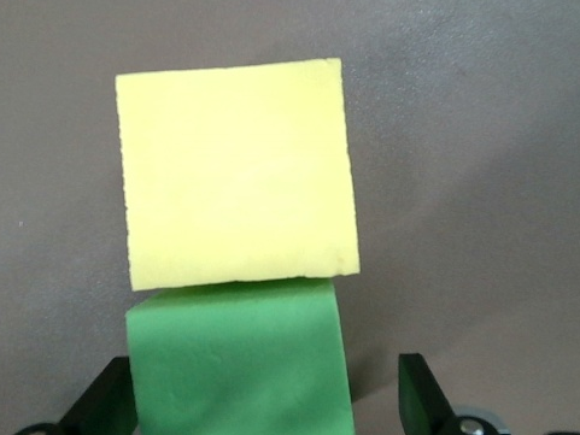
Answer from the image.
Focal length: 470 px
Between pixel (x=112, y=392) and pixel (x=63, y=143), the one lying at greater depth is pixel (x=63, y=143).
